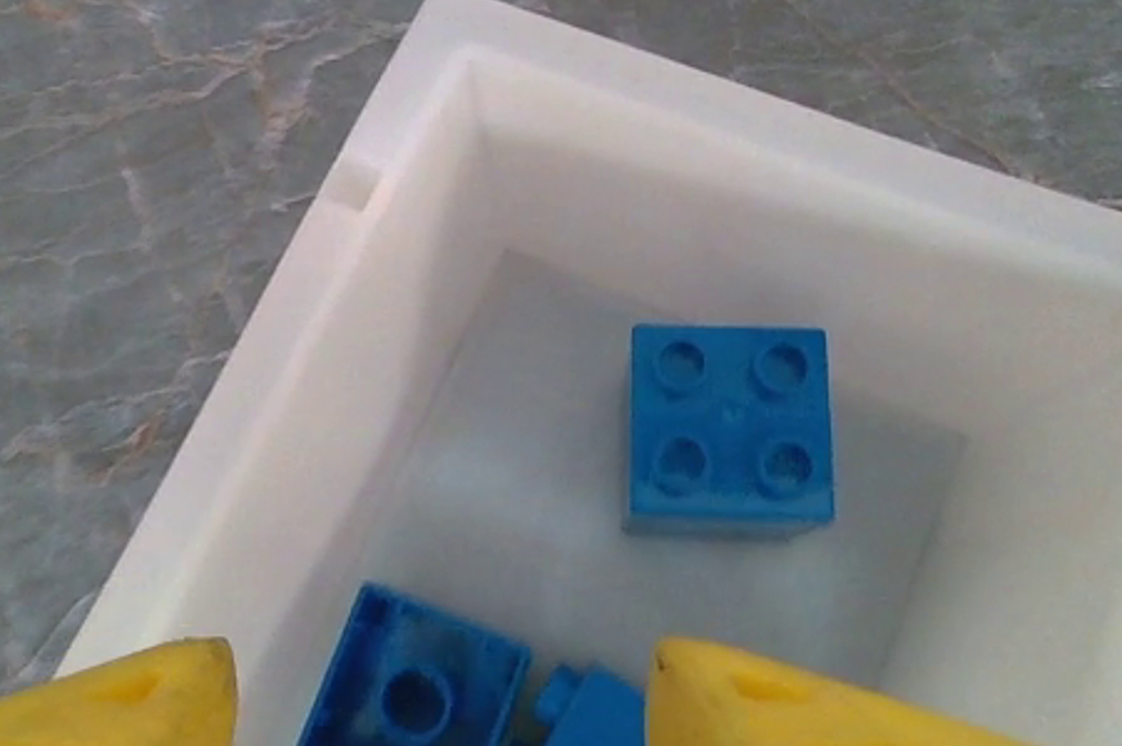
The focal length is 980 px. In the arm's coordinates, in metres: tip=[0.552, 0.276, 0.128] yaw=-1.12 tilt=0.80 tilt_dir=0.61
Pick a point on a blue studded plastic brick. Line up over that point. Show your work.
Blue studded plastic brick: at (416, 699)
Where the gripper would land: (517, 675)
Offset right in the image ≈ -0.017 m
Offset up in the image ≈ -0.004 m
Image right, in the arm's axes = (cos(yaw), sin(yaw)) = (cos(-1.12), sin(-1.12)) = (0.436, -0.900)
Image up, in the arm's axes = (-sin(yaw), cos(yaw)) = (0.900, 0.436)
Move = offset right * image right + offset up * image up = -0.017 * (0.436, -0.900) + (-0.004) * (0.900, 0.436) = (-0.011, 0.014) m
Goal = tip + move = (0.552, 0.276) + (-0.011, 0.014) = (0.541, 0.290) m
Length of the move = sqrt((-0.011)^2 + 0.014^2) = 0.018 m
Already lined up (within 0.02 m)? 0.018 < 0.02, so yes
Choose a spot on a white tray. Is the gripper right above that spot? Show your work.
White tray: at (538, 190)
Where the gripper would land: (517, 675)
Offset right in the image ≈ 0.008 m
Offset up in the image ≈ 0.079 m
Image right, in the arm's axes = (cos(yaw), sin(yaw)) = (cos(-1.12), sin(-1.12)) = (0.436, -0.900)
Image up, in the arm's axes = (-sin(yaw), cos(yaw)) = (0.900, 0.436)
Move = offset right * image right + offset up * image up = 0.008 * (0.436, -0.900) + 0.079 * (0.900, 0.436) = (0.075, 0.027) m
Goal = tip + move = (0.552, 0.276) + (0.075, 0.027) = (0.627, 0.303) m
Length of the move = sqrt(0.075^2 + 0.027^2) = 0.080 m
Lined up (within 0.02 m)? 0.080 >= 0.02, so no
